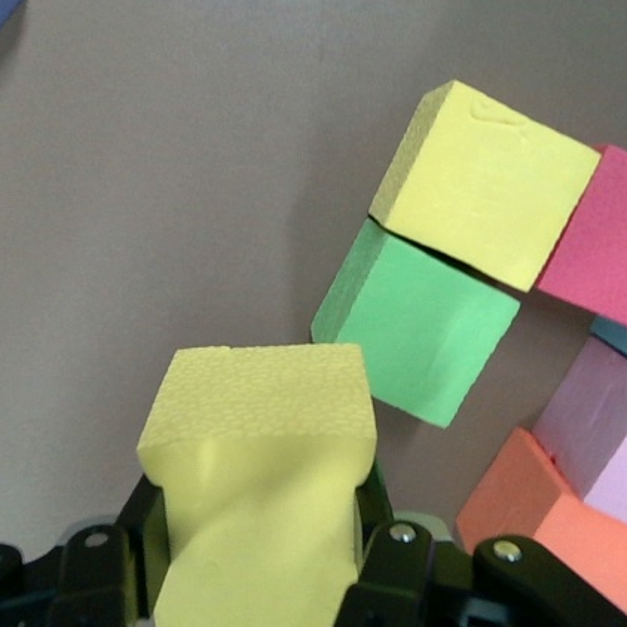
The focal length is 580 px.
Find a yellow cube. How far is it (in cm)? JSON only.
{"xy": [485, 184], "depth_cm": 21.2}
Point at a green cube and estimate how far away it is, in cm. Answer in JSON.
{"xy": [418, 320], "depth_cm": 22.3}
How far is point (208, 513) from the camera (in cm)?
13.4
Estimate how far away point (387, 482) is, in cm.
30.5
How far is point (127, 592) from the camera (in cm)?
9.5
